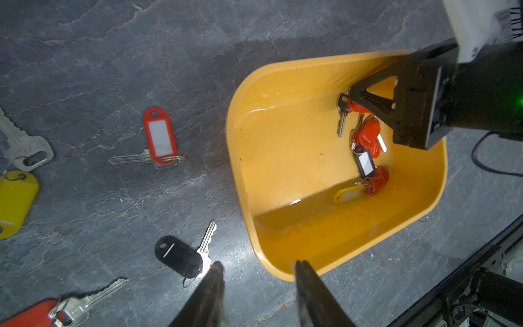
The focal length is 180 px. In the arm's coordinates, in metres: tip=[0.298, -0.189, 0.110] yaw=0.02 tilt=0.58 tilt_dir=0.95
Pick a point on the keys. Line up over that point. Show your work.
Keys: at (366, 139)
Spot straight below the gripper: (224, 215)
Gap right in the picture: about 0.182 m
Gap up in the picture: about 0.079 m
Picture right, in the arm's axes = (cos(yaw), sin(yaw)) = (cos(0.02), sin(0.02)) = (1.000, 0.020)
Picture up, in the arm's axes = (-sin(yaw), cos(yaw)) = (-0.020, 1.000)
Move = gap right * picture right + gap up * picture up = 0.182 * (1.000, 0.020) + 0.079 * (-0.020, 1.000) = (0.180, 0.083) m
Goal = tip + move = (0.298, -0.189) + (0.180, 0.083) = (0.478, -0.106) m
Length of the move = sqrt(0.180^2 + 0.083^2) = 0.198 m
Lined up already (within 0.02 m)? 0.198 >= 0.02, so no
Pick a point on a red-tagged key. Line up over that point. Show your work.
Red-tagged key: at (343, 112)
Spot straight below the gripper: (224, 215)
Gap right in the picture: about 0.152 m
Gap up in the picture: about 0.110 m
Picture right, in the arm's axes = (cos(yaw), sin(yaw)) = (cos(0.02), sin(0.02)) = (1.000, 0.020)
Picture up, in the arm's axes = (-sin(yaw), cos(yaw)) = (-0.020, 1.000)
Move = gap right * picture right + gap up * picture up = 0.152 * (1.000, 0.020) + 0.110 * (-0.020, 1.000) = (0.150, 0.113) m
Goal = tip + move = (0.298, -0.189) + (0.150, 0.113) = (0.448, -0.076) m
Length of the move = sqrt(0.150^2 + 0.113^2) = 0.188 m
Lined up already (within 0.02 m)? 0.188 >= 0.02, so no
